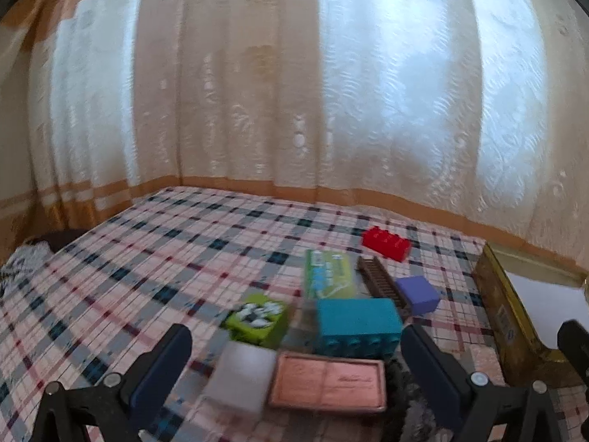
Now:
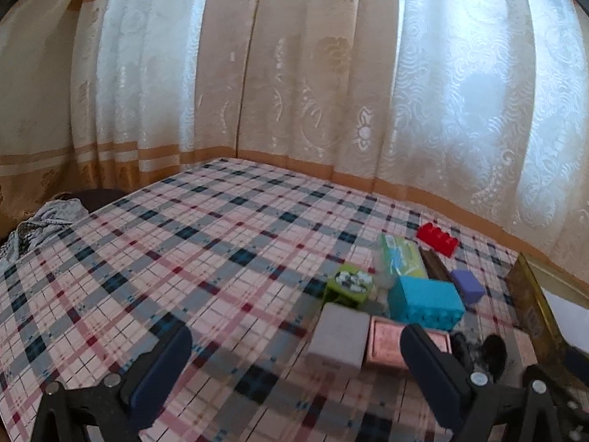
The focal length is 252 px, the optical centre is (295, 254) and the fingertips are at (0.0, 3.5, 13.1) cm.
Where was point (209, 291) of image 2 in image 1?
[131, 333]
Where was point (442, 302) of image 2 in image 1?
[370, 325]
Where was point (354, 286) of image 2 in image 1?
[257, 321]
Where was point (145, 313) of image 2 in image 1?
[79, 357]
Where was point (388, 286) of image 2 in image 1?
[312, 311]
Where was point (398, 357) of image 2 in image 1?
[310, 397]
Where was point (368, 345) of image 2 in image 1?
[273, 385]
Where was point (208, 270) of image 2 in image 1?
[132, 312]
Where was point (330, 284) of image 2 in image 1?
[230, 321]
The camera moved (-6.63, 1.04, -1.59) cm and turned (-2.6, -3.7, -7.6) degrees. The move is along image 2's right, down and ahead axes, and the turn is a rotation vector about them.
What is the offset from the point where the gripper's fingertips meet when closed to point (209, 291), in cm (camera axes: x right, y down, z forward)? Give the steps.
Same point in image 1: (131, 333)
Lens distortion: too large to triangulate
Depth: about 20.8 cm
Right of the camera: about -7.4 cm
Down from the camera: about 3.2 cm
Offset = (right, down, depth) - fingertips = (-7.4, 3.2, 20.8) - (0.0, 3.5, 13.1) = (-7.4, -0.3, 7.7) cm
Would closing now pinch that exact spot? no
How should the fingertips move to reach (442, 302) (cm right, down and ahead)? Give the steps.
Same point in image 1: (370, 325)
Lens distortion: too large to triangulate
Depth: about 18.6 cm
Right of the camera: about 12.6 cm
Down from the camera: about 4.1 cm
Offset = (right, down, depth) - fingertips = (12.6, 4.1, 18.6) - (0.0, 3.5, 13.1) = (12.6, 0.6, 5.5) cm
Would closing now pinch that exact spot? no
